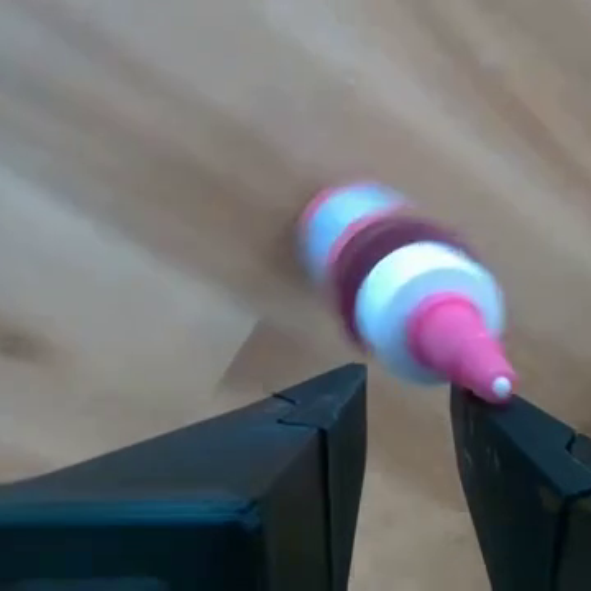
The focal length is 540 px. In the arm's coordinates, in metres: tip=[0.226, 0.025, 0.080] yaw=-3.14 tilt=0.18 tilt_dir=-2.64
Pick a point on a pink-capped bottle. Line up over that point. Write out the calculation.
Pink-capped bottle: at (396, 296)
Going straight down, the gripper lands at: (416, 385)
Gap right in the image: about -0.004 m
Gap up in the image: about 0.019 m
Image right, in the arm's axes = (cos(yaw), sin(yaw)) = (cos(-3.14), sin(-3.14)) = (-1.000, -0.002)
Image up, in the arm's axes = (-sin(yaw), cos(yaw)) = (0.002, -1.000)
Move = gap right * image right + gap up * image up = -0.004 * (-1.000, -0.002) + 0.019 * (0.002, -1.000) = (0.004, -0.019) m
New position = tip + move = (0.226, 0.025) + (0.004, -0.019) = (0.230, 0.006) m
Distance to move = sqrt(0.004^2 + (-0.019)^2) = 0.019 m
Lined up already (within 0.02 m)? 0.019 < 0.02, so yes
